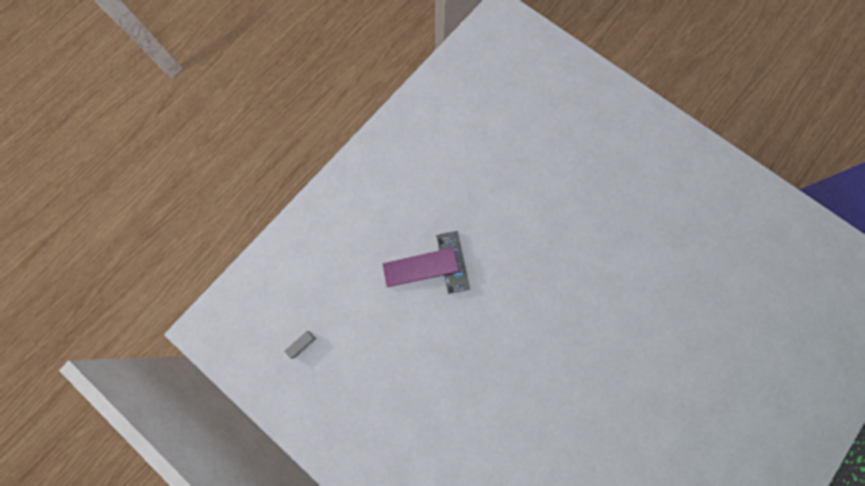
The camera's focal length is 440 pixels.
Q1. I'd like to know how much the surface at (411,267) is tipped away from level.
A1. About 9 degrees.

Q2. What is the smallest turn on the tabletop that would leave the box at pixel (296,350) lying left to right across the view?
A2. About 43 degrees.

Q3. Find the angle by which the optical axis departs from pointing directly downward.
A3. About 13 degrees.

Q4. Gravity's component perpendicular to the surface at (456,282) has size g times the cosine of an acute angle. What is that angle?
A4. About 1 degree.

